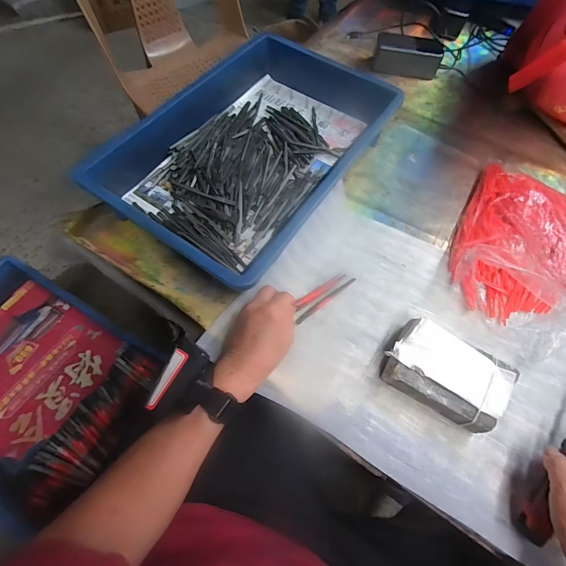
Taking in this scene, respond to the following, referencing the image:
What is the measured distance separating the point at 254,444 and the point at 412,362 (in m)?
0.220

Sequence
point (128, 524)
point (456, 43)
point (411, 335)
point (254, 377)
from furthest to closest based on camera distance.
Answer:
point (456, 43), point (411, 335), point (254, 377), point (128, 524)

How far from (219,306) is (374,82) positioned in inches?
17.00

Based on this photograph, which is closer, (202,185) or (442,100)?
(202,185)

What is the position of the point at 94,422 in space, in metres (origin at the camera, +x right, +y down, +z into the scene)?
(-0.294, 0.217, 0.510)

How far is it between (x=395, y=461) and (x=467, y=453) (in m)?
0.087

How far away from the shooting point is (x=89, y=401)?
0.531m

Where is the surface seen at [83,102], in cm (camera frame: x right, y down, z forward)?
(-83.7, -76.0, 135.2)

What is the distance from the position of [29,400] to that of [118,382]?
16.7 cm

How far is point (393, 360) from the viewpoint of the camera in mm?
367

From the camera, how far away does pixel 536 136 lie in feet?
1.911

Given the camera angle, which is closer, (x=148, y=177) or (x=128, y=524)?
(x=128, y=524)

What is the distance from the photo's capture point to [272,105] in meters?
0.586

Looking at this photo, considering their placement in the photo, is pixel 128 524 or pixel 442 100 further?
pixel 442 100

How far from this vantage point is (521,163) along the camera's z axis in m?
0.565

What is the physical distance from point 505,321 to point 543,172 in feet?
1.059

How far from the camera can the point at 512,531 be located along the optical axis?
1.038 ft

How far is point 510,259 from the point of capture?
397 millimetres

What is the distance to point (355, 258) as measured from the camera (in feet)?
1.489

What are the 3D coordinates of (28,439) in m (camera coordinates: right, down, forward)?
(-0.423, 0.261, 0.547)

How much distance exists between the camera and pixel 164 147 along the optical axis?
505mm

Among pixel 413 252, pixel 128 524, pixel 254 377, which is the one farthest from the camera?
pixel 413 252

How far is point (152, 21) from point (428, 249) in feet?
2.843
